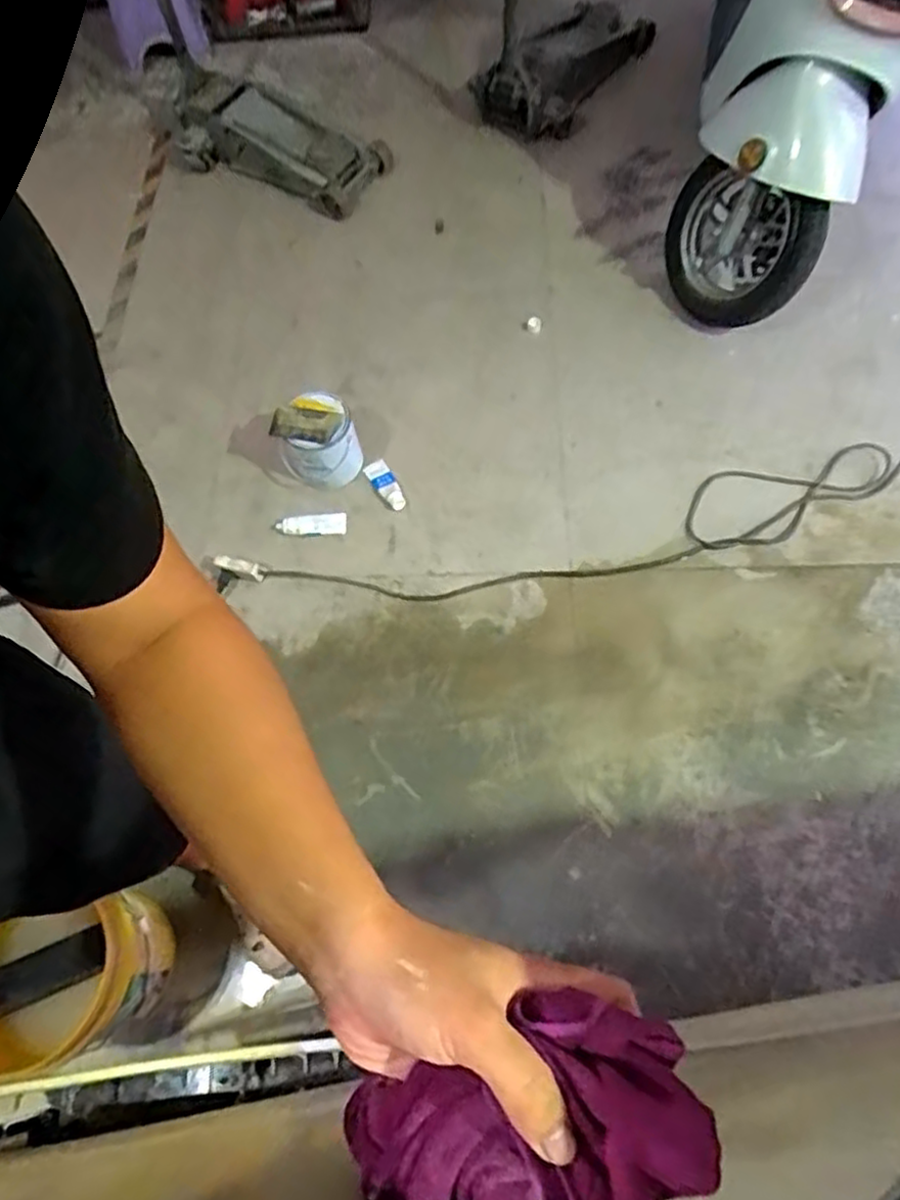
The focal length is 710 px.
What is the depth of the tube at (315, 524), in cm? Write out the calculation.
Edge pixels: (274, 526), (347, 524)
Physical size ≈ 15.3 cm
Size in the image = √((347 − 274)² + (526 − 524)²) = 73 px
Distance from the camera = focal length × physical size ÷ size in the image = 710 × 15.3 ÷ 73 = 148.8 cm
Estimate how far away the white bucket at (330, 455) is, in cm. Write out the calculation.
Edge pixels: (322, 392), (322, 488)
Physical size ≈ 19.3 cm
Size in the image = 488 − 392 = 96 px
Distance from the camera = focal length × physical size ÷ size in the image = 710 × 19.3 ÷ 96 = 142.7 cm
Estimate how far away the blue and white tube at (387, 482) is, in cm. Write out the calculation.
Edge pixels: (371, 462), (401, 511)
Physical size ≈ 12.3 cm
Size in the image = √((401 − 371)² + (511 − 462)²) = 57 px
Distance from the camera = focal length × physical size ÷ size in the image = 710 × 12.3 ÷ 57 = 153.2 cm
